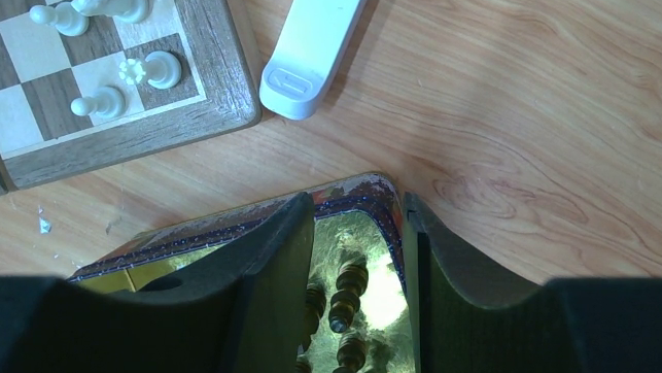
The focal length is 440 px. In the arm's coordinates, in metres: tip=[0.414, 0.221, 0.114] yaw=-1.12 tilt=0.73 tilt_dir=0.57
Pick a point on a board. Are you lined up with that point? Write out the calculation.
Board: at (25, 67)
Spot straight below the gripper: (381, 157)
Error right in the picture ≈ -0.178 m
Error up in the picture ≈ 0.046 m
Picture right, in the arm's axes = (cos(yaw), sin(yaw)) = (cos(-1.12), sin(-1.12)) = (0.436, -0.900)
Picture up, in the arm's axes = (-sin(yaw), cos(yaw)) = (0.900, 0.436)
Move = error right × picture right + error up × picture up = -0.178 × (0.436, -0.900) + 0.046 × (0.900, 0.436) = (-0.036, 0.180) m
Target = tip + move = (0.414, 0.221) + (-0.036, 0.180) = (0.378, 0.401) m
Distance to move = √((-0.036)² + 0.180²) = 0.184 m
Lined up (within 0.02 m)? 0.184 ≥ 0.02, so no
